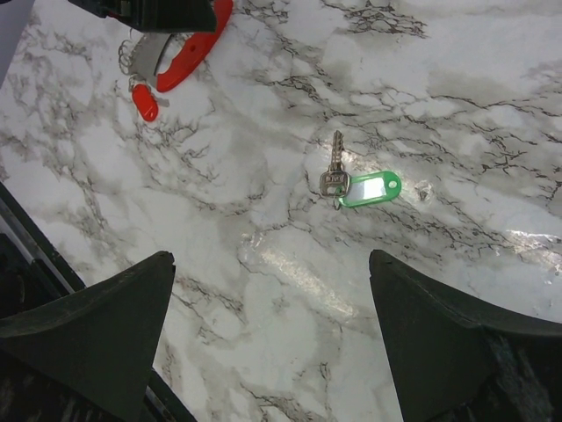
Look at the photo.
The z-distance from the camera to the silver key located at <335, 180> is 273 millimeters.
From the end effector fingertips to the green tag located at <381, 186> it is 139 millimeters.
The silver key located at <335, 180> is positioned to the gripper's right.
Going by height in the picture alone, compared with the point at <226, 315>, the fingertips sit higher.
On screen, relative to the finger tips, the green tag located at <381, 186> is higher.
